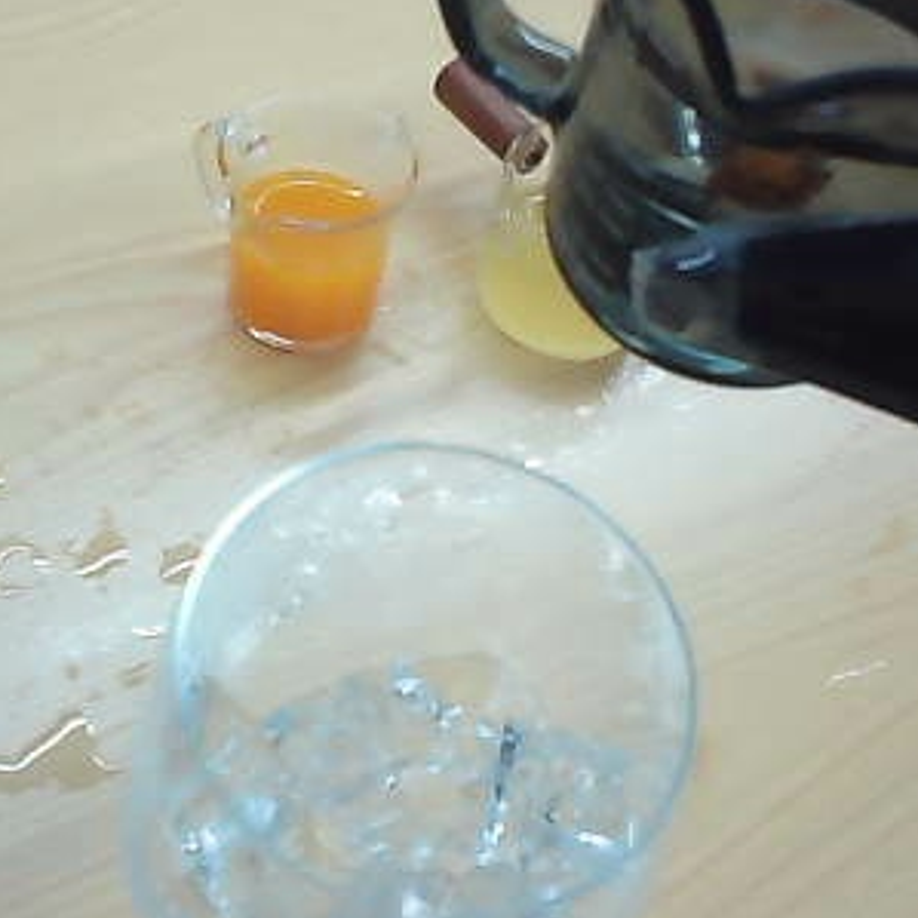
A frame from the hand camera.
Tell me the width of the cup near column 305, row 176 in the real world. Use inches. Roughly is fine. The width across the cup near column 305, row 176 works out to 2 in.
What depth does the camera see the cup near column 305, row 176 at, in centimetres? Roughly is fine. In camera coordinates, the cup near column 305, row 176 has a depth of 44 cm.
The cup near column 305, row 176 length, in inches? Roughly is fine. Tip to tip, the cup near column 305, row 176 measures about 3 in.
